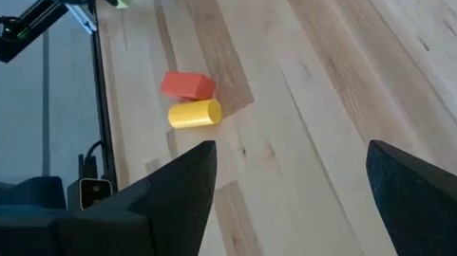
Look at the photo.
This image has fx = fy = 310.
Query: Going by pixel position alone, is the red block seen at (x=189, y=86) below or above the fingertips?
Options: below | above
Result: above
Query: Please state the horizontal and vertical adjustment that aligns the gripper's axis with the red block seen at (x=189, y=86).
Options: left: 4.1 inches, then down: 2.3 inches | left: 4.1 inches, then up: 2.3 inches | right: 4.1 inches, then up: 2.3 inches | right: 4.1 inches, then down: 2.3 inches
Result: left: 4.1 inches, then down: 2.3 inches
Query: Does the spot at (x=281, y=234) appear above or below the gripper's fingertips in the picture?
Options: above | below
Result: below
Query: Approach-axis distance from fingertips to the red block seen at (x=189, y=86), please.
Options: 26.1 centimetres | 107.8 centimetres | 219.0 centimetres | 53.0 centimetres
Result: 26.1 centimetres
